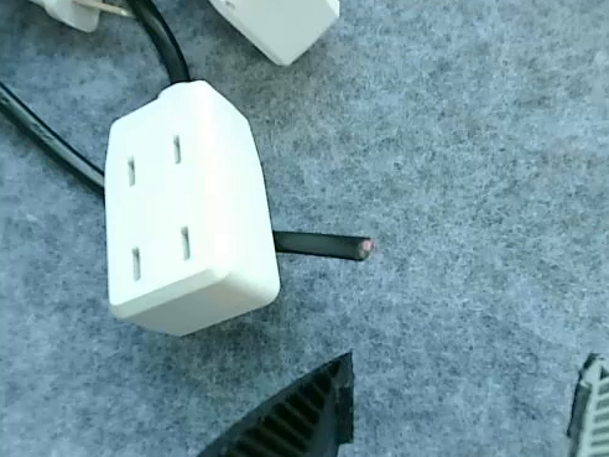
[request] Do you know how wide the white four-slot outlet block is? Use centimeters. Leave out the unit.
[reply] 3.0
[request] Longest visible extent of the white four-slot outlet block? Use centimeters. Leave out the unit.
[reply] 4.6
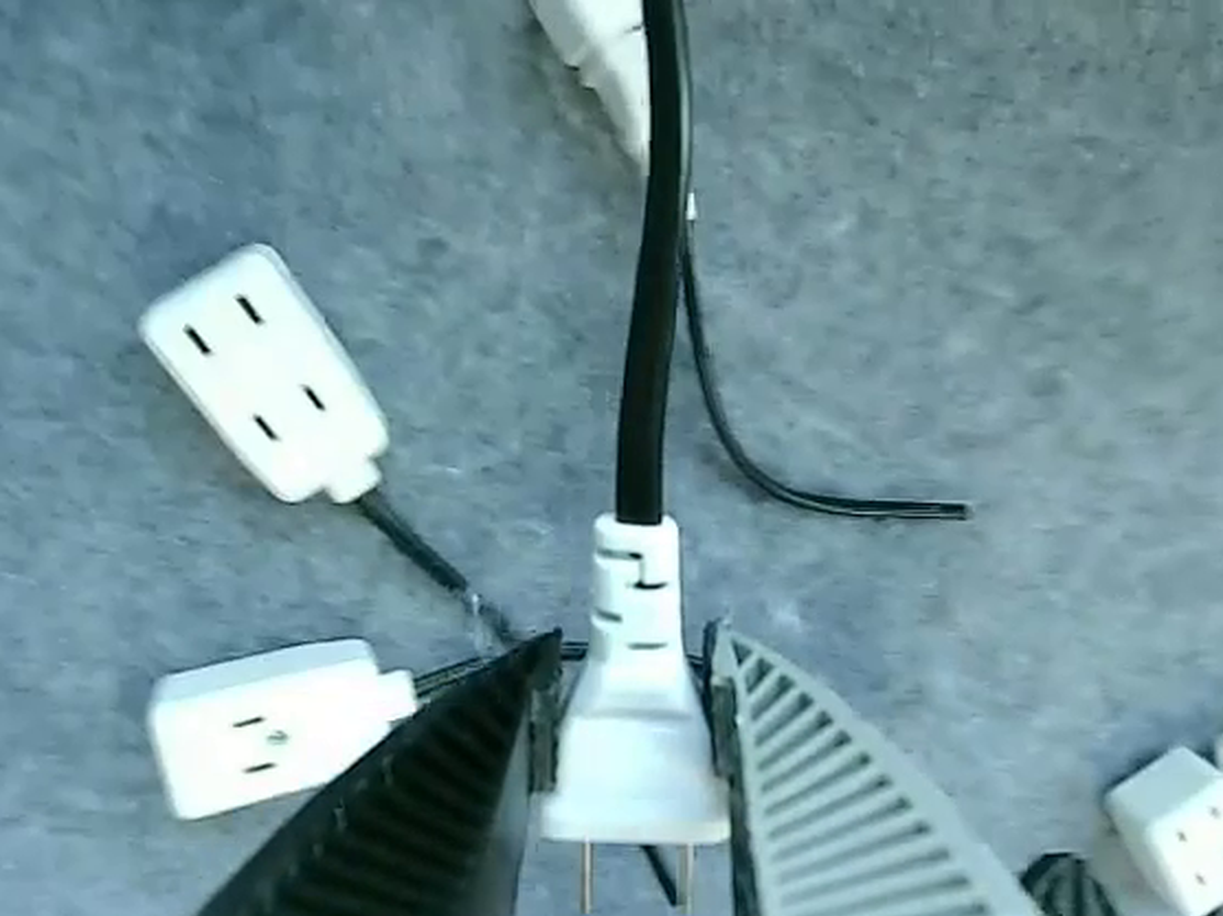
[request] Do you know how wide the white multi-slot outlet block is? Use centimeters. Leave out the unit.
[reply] 3.1
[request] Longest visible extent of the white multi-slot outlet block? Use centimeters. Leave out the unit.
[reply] 5.4
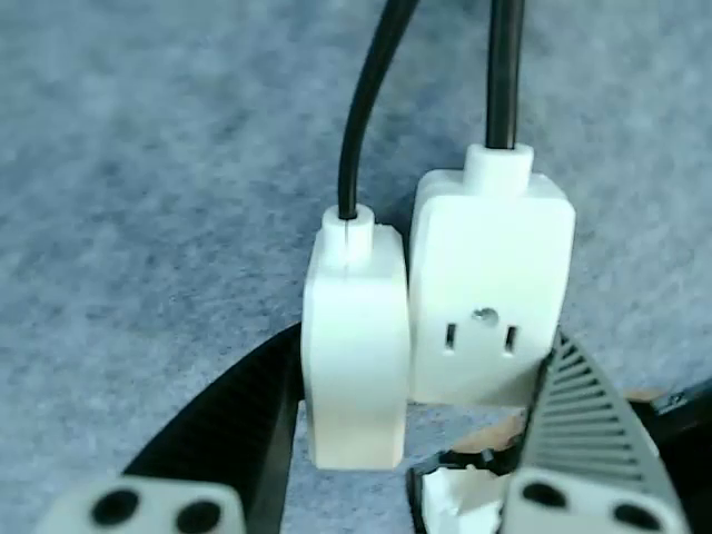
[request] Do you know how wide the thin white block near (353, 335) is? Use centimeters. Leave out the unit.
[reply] 2.1
